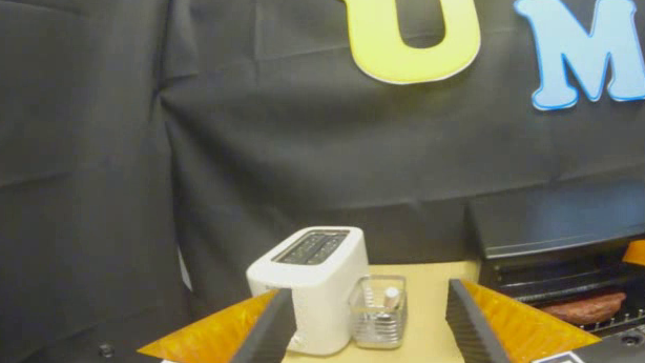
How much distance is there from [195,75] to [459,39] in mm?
669

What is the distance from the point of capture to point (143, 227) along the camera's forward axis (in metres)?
0.717

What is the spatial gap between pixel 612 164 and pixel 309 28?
2.805 ft

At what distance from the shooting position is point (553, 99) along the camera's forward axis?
60.7 centimetres

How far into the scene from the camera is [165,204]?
0.785 m

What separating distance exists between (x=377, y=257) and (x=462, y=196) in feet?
0.867

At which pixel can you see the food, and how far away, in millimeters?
(586, 307), 320 millimeters

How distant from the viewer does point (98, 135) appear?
62.7 centimetres

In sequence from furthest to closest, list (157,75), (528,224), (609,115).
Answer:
(157,75), (609,115), (528,224)

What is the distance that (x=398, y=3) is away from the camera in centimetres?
68.7

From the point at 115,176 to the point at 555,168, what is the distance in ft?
3.293

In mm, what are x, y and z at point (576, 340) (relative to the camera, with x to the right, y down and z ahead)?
(80, 65, 76)

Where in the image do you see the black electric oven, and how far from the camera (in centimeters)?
[579,245], 30.0 centimeters

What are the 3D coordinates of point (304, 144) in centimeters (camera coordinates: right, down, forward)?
(-4.4, -9.7, 78.8)

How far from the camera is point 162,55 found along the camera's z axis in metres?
0.789

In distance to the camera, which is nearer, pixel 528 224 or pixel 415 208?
pixel 528 224

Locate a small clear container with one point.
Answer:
(381, 310)

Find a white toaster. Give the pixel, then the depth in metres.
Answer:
(311, 287), 0.425 metres

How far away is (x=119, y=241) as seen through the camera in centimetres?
65.6

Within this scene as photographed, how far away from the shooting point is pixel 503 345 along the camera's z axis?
0.088 m
